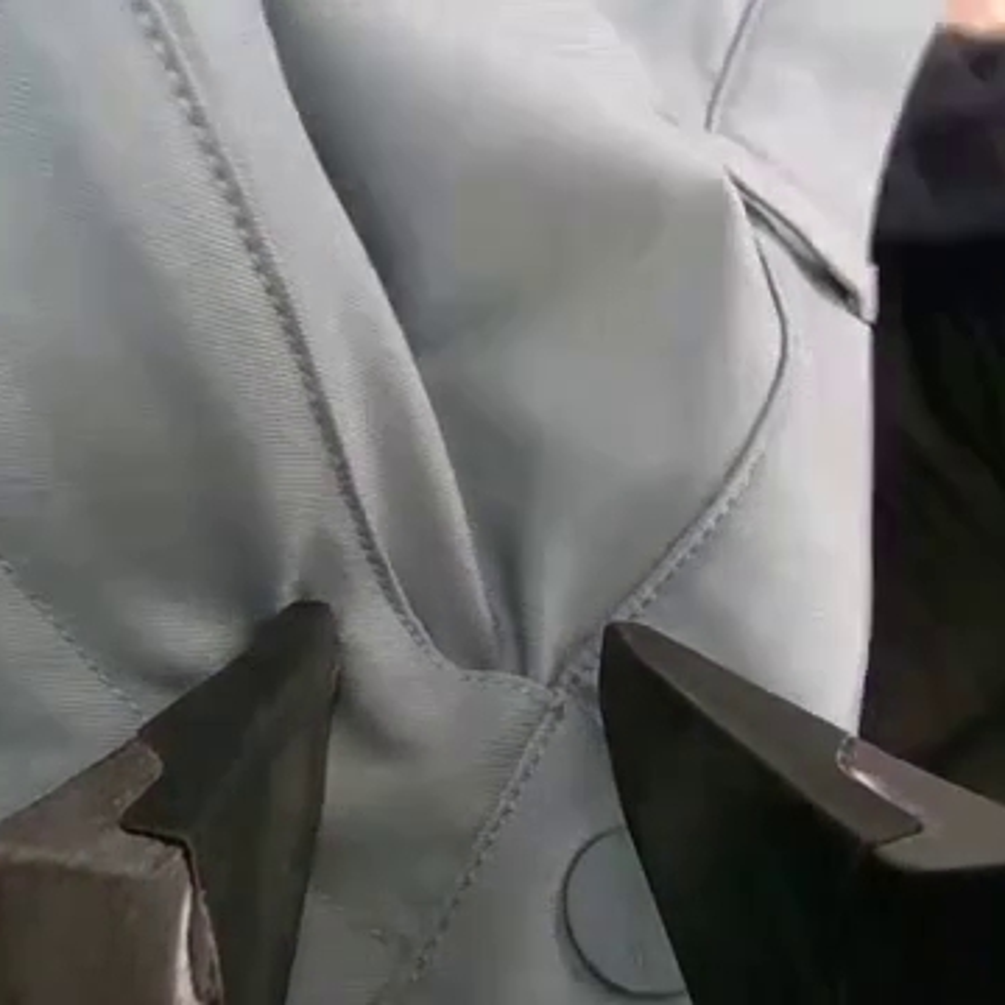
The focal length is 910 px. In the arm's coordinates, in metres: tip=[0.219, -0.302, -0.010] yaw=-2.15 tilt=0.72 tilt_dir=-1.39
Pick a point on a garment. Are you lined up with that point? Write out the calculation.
Garment: pixel (448, 629)
Spot straight below the gripper: (457, 669)
Offset right in the picture ≈ -0.003 m
Offset up in the picture ≈ 0.005 m
Picture right, in the arm's axes = (cos(yaw), sin(yaw)) = (cos(-2.15), sin(-2.15)) = (-0.547, -0.837)
Picture up, in the arm's axes = (-sin(yaw), cos(yaw)) = (0.837, -0.547)
Move = offset right · picture right + offset up · picture up = -0.003 · (-0.547, -0.837) + 0.005 · (0.837, -0.547) = (0.006, 0.000) m
Goal = tip + move = (0.219, -0.302) + (0.006, 0.000) = (0.225, -0.302) m
Distance to move = √(0.006² + 0.000²) = 0.006 m
Lined up (within 0.02 m)? 0.006 < 0.02, so yes
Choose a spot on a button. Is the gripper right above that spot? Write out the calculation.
Button: pixel (618, 908)
Spot straight below the gripper: (457, 669)
Offset right in the picture ≈ 0.017 m
Offset up in the picture ≈ -0.028 m
Picture right, in the arm's axes = (cos(yaw), sin(yaw)) = (cos(-2.15), sin(-2.15)) = (-0.547, -0.837)
Picture up, in the arm's axes = (-sin(yaw), cos(yaw)) = (0.837, -0.547)
Move = offset right · picture right + offset up · picture up = 0.017 · (-0.547, -0.837) + (-0.028) · (0.837, -0.547) = (-0.033, 0.001) m
Goal = tip + move = (0.219, -0.302) + (-0.033, 0.001) = (0.186, -0.301) m
Distance to move = √((-0.033)² + 0.001²) = 0.033 m
Lined up (within 0.02 m)? 0.033 ≥ 0.02, so no
